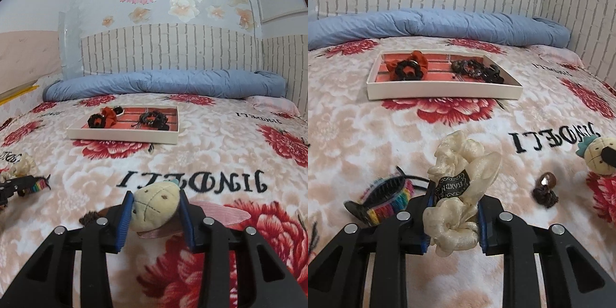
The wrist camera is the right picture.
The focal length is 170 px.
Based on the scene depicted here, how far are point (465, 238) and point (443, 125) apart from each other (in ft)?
0.674

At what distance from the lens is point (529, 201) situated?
18.4 centimetres

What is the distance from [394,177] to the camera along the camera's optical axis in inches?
6.63

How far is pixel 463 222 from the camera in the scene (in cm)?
9.0

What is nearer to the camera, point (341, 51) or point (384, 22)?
point (341, 51)

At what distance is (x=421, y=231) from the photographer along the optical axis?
0.074 m

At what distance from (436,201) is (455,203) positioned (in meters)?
0.013

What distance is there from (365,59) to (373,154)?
1.356 ft

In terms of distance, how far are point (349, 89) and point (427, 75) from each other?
0.611ft

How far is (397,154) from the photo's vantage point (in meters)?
0.211

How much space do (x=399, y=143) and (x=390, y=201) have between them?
100mm

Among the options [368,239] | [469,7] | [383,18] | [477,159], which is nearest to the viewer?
[368,239]

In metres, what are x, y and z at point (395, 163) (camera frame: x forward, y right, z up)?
(0.200, -0.081, -0.013)

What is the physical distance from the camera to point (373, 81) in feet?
1.001

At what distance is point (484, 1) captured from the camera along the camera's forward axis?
0.944m

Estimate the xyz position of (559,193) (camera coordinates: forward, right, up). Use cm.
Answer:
(20.2, 13.0, -5.5)

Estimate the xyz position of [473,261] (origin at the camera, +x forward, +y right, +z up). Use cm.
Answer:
(13.0, 1.1, -9.3)

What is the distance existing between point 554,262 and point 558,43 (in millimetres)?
1239

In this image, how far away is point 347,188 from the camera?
0.533 feet

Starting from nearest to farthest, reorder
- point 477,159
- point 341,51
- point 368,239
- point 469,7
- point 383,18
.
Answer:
point 368,239, point 477,159, point 341,51, point 383,18, point 469,7

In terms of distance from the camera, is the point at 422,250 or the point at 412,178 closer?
the point at 422,250

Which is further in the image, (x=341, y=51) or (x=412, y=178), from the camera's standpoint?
(x=341, y=51)

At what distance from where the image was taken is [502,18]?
2.642 ft
